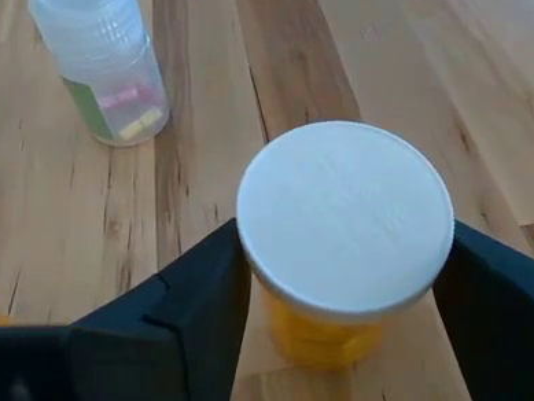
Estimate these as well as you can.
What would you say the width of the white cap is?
0.044 m.
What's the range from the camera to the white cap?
0.089 m.
